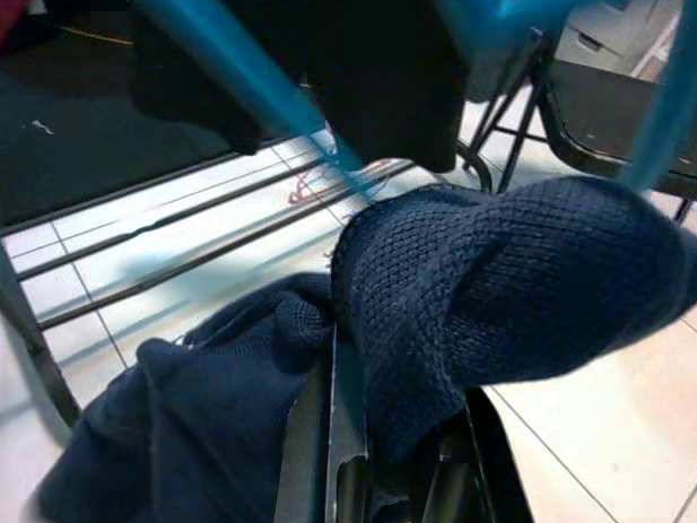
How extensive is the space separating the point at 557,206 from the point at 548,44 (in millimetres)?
957

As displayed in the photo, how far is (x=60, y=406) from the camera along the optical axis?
74.8cm

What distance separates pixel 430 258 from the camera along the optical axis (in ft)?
0.216

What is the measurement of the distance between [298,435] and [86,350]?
34.82 inches

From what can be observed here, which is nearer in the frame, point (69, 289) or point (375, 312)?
point (375, 312)

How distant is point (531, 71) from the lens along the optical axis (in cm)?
89.8

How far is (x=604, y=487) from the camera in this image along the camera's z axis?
83.2cm

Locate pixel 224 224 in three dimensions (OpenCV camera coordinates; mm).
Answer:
(-282, -83, 1053)

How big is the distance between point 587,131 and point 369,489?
88.9 centimetres

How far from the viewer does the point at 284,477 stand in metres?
0.065

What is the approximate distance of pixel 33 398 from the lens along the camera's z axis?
2.467 ft

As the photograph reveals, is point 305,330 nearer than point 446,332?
No

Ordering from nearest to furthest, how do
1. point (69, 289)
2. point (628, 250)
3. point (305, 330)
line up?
point (628, 250)
point (305, 330)
point (69, 289)

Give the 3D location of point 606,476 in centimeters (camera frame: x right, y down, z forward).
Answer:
(47.1, 39.3, 84.7)

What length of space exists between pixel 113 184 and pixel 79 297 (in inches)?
12.19

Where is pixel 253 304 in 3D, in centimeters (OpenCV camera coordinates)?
(-2.8, 1.3, 13.8)

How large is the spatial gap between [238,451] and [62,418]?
2.558 ft

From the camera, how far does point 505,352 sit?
6.2 centimetres

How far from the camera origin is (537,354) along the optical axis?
0.062 m

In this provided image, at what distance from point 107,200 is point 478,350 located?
1.126 metres

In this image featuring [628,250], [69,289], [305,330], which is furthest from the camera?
[69,289]

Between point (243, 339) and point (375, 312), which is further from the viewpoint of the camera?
point (243, 339)

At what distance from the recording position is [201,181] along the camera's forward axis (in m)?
1.127
